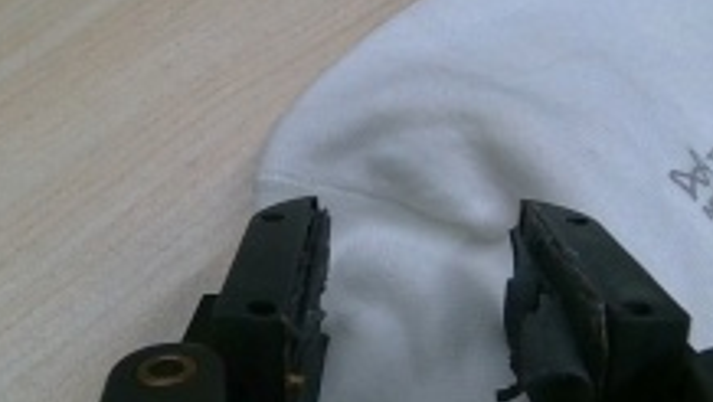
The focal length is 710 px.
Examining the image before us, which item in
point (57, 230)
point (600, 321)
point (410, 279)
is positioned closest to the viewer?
point (600, 321)

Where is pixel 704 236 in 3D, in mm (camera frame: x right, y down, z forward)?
(52, 5, 105)

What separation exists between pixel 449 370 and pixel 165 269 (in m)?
0.050

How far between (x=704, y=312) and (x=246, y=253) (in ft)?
0.213

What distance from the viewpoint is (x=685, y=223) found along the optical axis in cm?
10.5

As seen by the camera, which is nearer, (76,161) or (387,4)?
(76,161)

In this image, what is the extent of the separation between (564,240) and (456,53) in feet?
0.145

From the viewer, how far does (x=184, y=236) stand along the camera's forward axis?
11.7cm

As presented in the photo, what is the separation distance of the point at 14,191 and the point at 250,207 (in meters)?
0.040

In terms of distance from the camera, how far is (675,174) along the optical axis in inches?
4.32

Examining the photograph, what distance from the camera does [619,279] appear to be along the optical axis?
7.5cm

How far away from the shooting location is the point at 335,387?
9.0 cm

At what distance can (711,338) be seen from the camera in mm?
98

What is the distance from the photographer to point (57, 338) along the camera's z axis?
0.353ft

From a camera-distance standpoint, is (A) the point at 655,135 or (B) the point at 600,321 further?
(A) the point at 655,135

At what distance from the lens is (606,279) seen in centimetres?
7.5

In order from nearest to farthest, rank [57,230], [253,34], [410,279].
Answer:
[410,279], [57,230], [253,34]

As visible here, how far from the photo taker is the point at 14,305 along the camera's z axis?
0.359 ft

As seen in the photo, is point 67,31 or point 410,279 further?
point 67,31

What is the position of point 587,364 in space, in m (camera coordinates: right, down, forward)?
(0.024, 0.017, 0.073)

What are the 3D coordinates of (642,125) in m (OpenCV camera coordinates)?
(0.046, -0.012, 0.115)

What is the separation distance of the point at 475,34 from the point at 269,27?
0.040 metres

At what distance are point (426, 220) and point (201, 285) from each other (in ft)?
0.127
